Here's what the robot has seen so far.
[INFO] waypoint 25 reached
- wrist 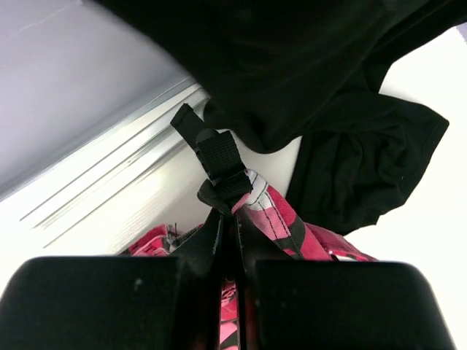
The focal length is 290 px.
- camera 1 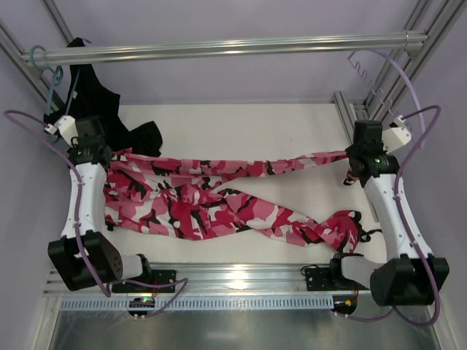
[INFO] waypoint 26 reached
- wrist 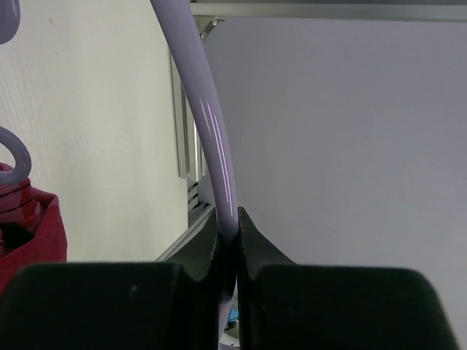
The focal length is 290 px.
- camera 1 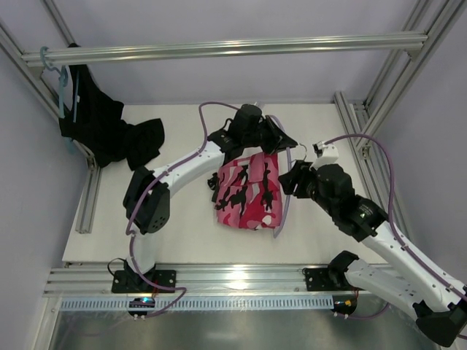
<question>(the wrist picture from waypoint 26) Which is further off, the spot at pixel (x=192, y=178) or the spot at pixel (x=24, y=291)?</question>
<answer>the spot at pixel (x=192, y=178)</answer>
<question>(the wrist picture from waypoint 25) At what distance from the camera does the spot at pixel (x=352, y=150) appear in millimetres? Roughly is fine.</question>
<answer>351mm</answer>
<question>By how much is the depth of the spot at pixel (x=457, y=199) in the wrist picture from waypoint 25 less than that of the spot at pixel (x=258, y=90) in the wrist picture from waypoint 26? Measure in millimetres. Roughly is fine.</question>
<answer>175mm</answer>
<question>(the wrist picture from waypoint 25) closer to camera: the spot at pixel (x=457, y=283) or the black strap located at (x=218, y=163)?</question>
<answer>the black strap located at (x=218, y=163)</answer>
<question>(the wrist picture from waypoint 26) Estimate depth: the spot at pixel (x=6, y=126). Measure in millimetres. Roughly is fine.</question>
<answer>253mm</answer>
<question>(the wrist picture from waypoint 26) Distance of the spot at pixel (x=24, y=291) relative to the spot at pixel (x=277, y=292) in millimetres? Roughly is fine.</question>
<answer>29mm</answer>
